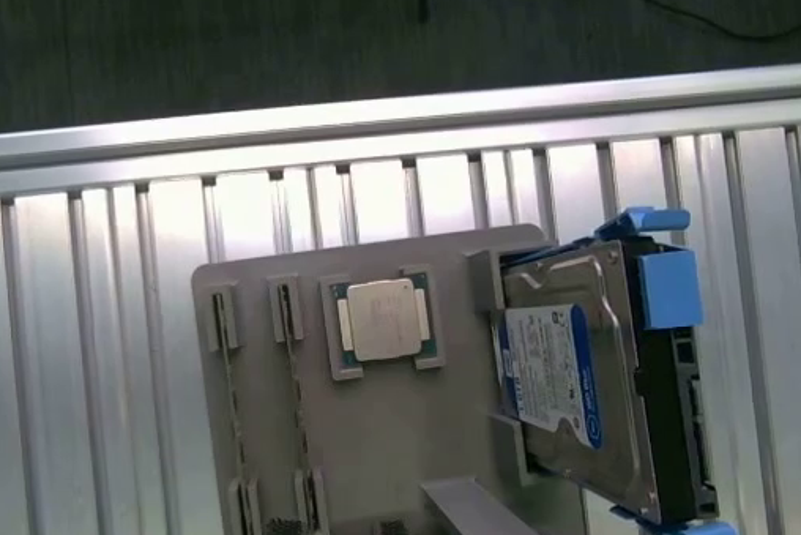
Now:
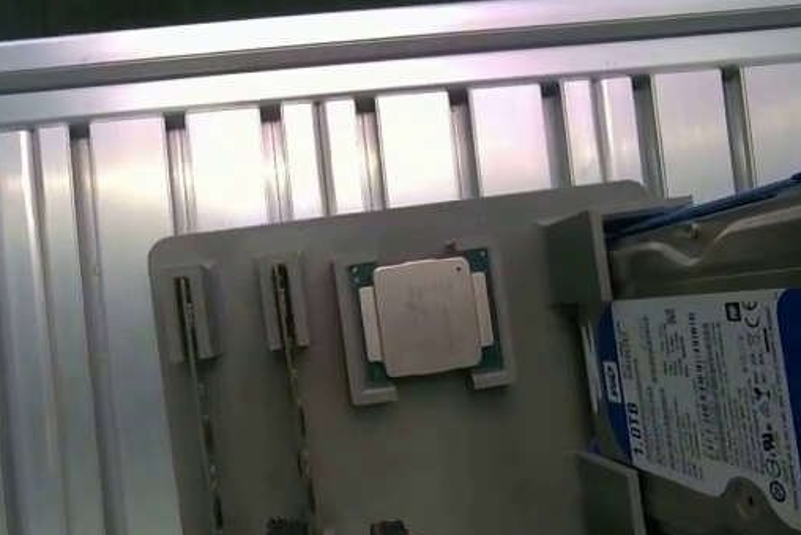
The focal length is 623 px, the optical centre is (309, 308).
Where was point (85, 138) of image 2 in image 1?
[145, 192]
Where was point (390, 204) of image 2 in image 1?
[359, 240]
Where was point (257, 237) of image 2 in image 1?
[267, 264]
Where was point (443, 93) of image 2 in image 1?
[398, 161]
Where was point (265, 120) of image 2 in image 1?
[272, 179]
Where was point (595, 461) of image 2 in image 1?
[498, 419]
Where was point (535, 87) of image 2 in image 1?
[463, 156]
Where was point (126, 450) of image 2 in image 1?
[176, 413]
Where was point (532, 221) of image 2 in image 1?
[458, 253]
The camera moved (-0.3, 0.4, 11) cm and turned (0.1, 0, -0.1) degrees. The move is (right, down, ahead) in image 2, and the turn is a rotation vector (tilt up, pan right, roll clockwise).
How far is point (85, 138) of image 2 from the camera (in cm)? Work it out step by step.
Same point in image 1: (145, 192)
Lens distortion: small
Corrected for the turn = (145, 192) rotated by (-0.1, 0, 0.1) degrees = (145, 193)
Shift in x = 145 − 85 = 60 px
Pixels from centre = 145 − 309 = -164 px
Depth = (focal length × move right − pixels from centre × move ahead) ÷ shift = (623 × (-0.3) − (-164) × 11) ÷ 60 = (-186.9 − (-1804)) ÷ 60 = 1617.1 ÷ 60 = 27.0 cm
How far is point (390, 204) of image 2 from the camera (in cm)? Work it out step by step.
Same point in image 1: (359, 240)
Lens distortion: small
Corrected for the turn = (359, 240) rotated by (-0.1, 0, 0.1) degrees = (359, 241)
Shift in y = 241 − 204 = 37 px
Pixels from centre = 241 − 308 = -67 px
Depth = (focal length × move down − pixels from centre × move ahead) ÷ shift = (623 × 0.4 − (-67) × 11) ÷ 37 = (249.2 − (-737)) ÷ 37 = 986.2 ÷ 37 = 26.7 cm
